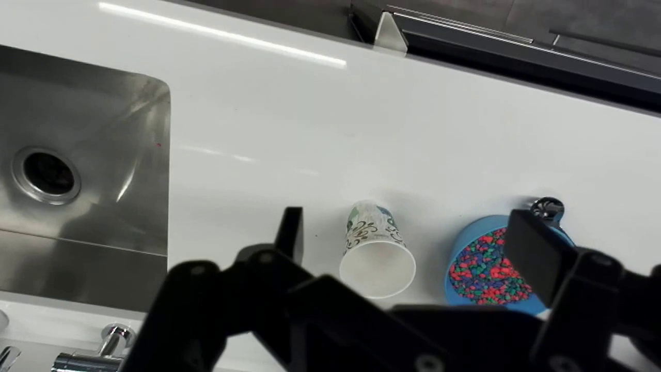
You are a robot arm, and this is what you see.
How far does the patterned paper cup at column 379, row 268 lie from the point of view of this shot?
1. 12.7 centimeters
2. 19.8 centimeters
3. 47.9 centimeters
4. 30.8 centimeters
3
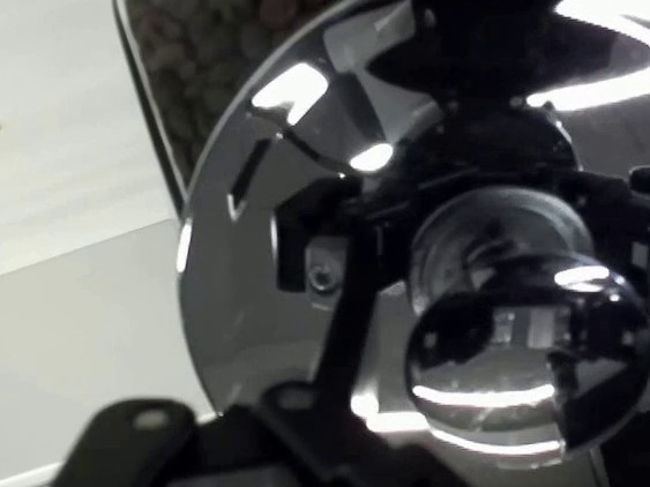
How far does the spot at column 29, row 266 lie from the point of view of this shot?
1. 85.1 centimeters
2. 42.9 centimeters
2
